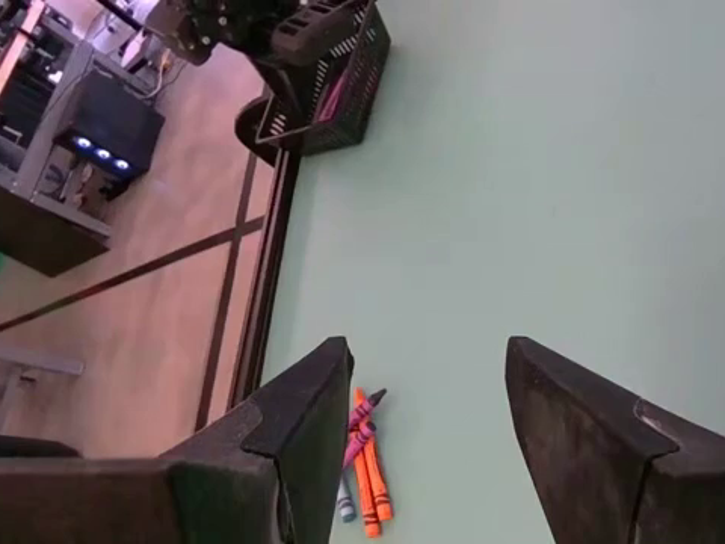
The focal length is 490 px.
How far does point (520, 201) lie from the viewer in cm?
33.4

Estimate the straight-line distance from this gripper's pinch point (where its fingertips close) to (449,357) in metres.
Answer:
0.223

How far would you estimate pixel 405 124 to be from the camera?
447 mm

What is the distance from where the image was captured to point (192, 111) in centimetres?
315.9

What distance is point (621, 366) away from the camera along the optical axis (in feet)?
0.830

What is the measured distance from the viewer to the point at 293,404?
74mm

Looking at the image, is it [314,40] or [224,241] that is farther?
[224,241]

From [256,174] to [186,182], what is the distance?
714 mm

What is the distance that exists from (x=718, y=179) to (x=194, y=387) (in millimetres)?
2000

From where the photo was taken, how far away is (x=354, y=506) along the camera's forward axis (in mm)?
323

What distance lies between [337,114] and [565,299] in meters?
0.264

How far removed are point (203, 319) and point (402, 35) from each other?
183.8 cm

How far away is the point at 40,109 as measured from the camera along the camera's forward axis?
302.5 cm

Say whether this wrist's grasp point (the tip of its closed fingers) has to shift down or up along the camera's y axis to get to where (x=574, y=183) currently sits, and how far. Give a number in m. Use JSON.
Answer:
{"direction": "up", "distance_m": 0.077}

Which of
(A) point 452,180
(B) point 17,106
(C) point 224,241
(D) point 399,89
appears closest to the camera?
(A) point 452,180

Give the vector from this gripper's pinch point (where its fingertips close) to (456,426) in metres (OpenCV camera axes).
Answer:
(0.044, 0.076, 0.193)

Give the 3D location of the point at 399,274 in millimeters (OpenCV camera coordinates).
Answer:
(29, 2, 384)

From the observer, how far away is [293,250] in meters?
0.487

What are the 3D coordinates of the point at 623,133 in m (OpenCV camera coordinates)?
(0.165, -0.087, 0.302)

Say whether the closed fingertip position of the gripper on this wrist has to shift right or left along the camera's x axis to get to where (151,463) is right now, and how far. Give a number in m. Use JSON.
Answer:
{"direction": "left", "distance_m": 0.030}

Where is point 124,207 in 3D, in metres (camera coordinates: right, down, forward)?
(-1.581, -0.428, 3.315)

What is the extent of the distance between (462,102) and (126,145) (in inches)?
131.34

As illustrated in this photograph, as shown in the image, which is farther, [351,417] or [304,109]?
[304,109]

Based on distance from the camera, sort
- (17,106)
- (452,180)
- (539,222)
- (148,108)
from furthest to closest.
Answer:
1. (148,108)
2. (17,106)
3. (452,180)
4. (539,222)

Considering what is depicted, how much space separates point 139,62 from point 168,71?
23.5 cm

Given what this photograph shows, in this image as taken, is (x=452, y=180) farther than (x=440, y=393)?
Yes

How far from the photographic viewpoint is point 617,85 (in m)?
0.317
